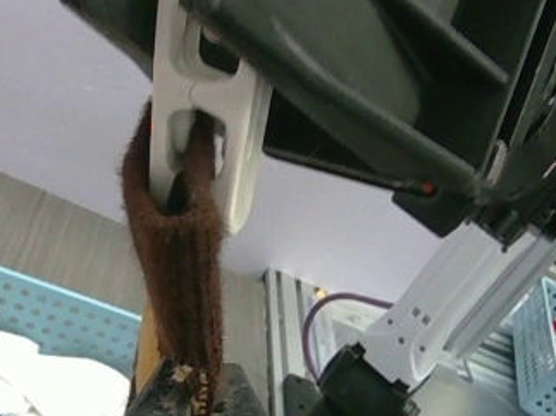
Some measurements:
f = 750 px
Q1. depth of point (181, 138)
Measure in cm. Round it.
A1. 12 centimetres

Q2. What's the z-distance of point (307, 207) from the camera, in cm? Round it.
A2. 96 centimetres

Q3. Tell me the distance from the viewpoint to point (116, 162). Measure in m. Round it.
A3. 0.90 metres

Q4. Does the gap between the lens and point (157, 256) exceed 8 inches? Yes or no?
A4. no

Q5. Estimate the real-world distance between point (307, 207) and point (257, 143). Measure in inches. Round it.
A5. 33 inches

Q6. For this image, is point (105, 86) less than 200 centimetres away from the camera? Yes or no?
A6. yes

